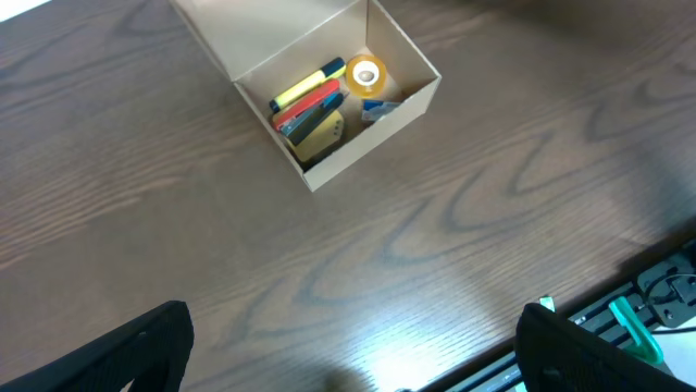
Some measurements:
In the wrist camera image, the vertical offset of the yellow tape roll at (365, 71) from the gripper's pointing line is 1.2 cm up.
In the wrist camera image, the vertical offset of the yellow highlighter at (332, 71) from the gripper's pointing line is 1.4 cm up.
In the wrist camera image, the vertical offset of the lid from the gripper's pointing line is 6.7 cm up.
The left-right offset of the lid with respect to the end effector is 12.4 cm left.
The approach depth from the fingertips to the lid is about 38.7 cm.
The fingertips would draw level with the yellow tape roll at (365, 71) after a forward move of 44.1 cm.
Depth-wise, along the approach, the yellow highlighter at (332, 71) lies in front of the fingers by 42.7 cm.
